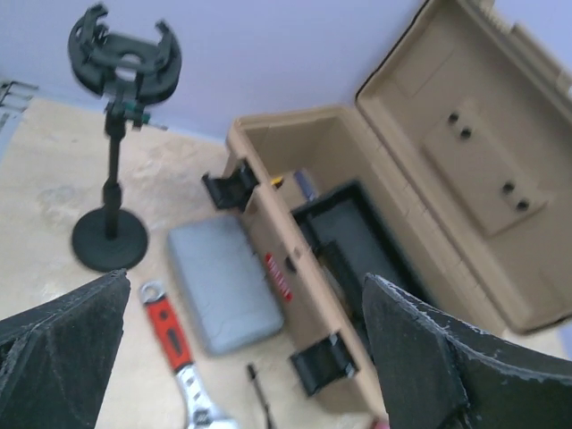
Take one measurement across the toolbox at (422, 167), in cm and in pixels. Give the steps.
True span: about 43.0 cm
Opposite edges: (375, 70), (502, 332)
Apparent span = sqrt((502 - 375)^2 + (332 - 70)^2) = 291 px
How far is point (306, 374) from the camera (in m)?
0.43
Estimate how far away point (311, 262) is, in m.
0.48
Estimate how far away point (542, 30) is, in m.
0.55
